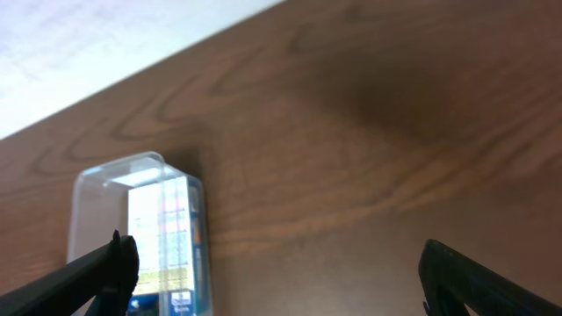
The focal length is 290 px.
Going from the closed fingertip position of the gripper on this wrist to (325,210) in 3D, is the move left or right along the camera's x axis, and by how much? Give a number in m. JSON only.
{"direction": "right", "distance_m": 0.056}

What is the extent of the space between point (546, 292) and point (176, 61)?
550 millimetres

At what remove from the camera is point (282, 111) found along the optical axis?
15.40 inches

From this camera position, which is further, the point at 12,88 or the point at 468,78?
the point at 12,88

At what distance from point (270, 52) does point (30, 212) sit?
0.511 meters

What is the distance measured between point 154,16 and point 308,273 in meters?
0.404

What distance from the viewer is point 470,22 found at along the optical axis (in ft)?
1.110

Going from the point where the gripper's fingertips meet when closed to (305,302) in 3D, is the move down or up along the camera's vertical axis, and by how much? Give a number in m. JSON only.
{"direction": "down", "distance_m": 0.130}

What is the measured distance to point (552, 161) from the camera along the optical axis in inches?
10.99

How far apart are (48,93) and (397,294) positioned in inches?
24.48

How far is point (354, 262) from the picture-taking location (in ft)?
1.032

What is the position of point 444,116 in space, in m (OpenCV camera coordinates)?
(0.189, -0.046, 0.322)

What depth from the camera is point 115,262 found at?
8.2 cm

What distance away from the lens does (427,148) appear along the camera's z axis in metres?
0.319

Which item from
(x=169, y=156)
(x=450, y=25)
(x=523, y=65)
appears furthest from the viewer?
(x=169, y=156)

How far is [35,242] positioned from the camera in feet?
1.585

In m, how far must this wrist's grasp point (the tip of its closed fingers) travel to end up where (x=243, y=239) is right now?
0.281

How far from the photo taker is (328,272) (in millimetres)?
321

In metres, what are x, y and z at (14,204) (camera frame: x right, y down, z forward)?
(-0.491, 0.090, 0.526)

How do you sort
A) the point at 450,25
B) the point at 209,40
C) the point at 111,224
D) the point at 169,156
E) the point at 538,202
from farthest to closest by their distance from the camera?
the point at 209,40
the point at 169,156
the point at 111,224
the point at 450,25
the point at 538,202

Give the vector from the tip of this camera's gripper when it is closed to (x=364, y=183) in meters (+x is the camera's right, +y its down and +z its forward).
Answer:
(0.101, -0.003, 0.237)

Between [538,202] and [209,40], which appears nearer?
[538,202]

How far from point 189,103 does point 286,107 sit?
0.163 metres

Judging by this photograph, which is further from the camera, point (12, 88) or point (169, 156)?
point (12, 88)

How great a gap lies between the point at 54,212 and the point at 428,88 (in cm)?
61.2

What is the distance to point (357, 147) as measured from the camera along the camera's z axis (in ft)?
1.133

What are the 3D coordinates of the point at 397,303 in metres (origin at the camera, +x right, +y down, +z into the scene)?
(0.123, 0.151, 0.292)
